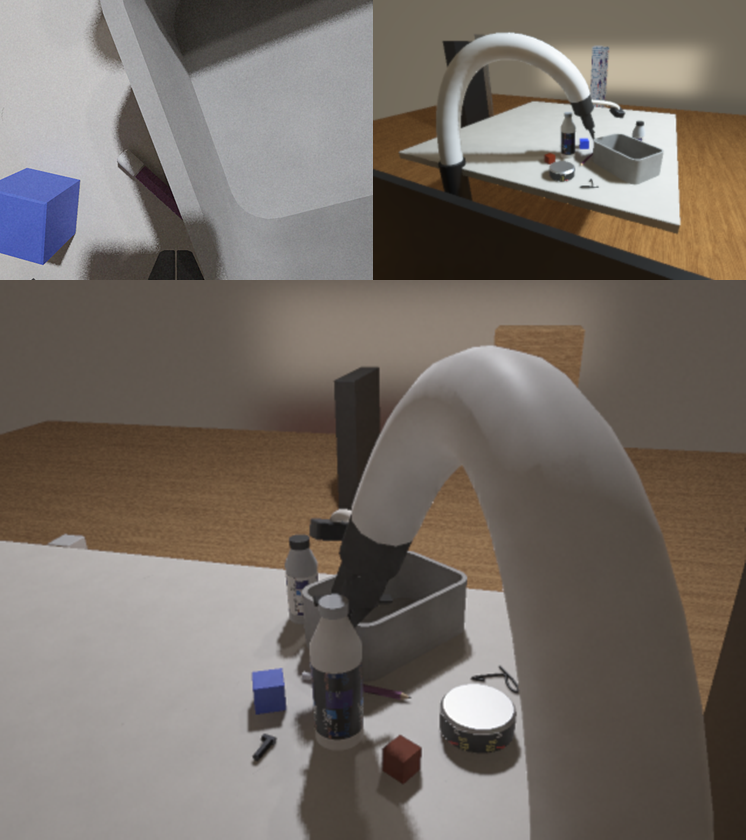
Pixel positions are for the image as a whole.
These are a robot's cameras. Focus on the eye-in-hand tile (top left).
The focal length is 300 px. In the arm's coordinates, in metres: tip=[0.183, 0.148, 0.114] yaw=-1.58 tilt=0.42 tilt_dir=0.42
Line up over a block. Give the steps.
Block: pixel (30, 215)
Going straight down, the gripper lands at: (194, 193)
Error right in the picture ≈ -0.082 m
Error up in the picture ≈ -0.004 m
Picture right, in the arm's axes = (cos(yaw), sin(yaw)) = (cos(-1.58), sin(-1.58)) = (-0.009, -1.000)
Picture up, in the arm's axes = (-sin(yaw), cos(yaw)) = (1.000, -0.009)
Move = error right · picture right + error up · picture up = -0.082 · (-0.009, -1.000) + (-0.004) · (1.000, -0.009) = (-0.003, 0.082) m
Goal = tip + move = (0.183, 0.148) + (-0.003, 0.082) = (0.180, 0.230) m
Length of the move = √((-0.003)² + 0.082²) = 0.082 m
Lined up to begin with (within 0.02 m)? 0.082 ≥ 0.02, so no
